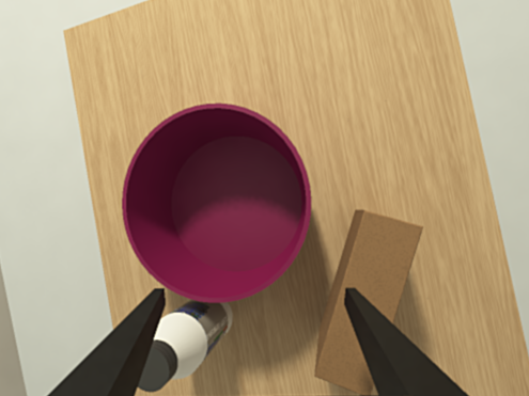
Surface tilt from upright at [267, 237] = 90°
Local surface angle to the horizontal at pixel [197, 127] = 82°
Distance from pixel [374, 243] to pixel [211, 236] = 16.9 cm
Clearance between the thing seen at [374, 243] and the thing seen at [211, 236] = 3.3 cm
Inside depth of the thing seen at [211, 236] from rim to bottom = 6.4 cm
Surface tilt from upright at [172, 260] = 8°
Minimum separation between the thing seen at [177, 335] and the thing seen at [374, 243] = 8.4 cm
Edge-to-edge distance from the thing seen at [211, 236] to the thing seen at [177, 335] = 1.2 cm
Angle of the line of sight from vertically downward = 12°
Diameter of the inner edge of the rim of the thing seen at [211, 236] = 15.1 cm
